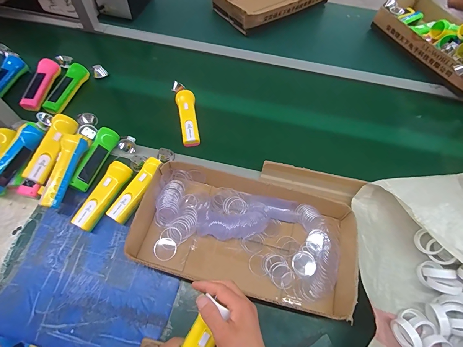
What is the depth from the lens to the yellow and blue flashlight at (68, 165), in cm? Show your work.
Opposite edges: (80, 133), (43, 206)
True size across the line of sight ≈ 17.8 cm
Size in the image = √((80 − 43)² + (206 − 133)²) = 82 px
Focal length ≈ 260 px
Distance from the camera = focal length × true size ÷ size in the image = 260 × 17.8 ÷ 82 = 56.4 cm
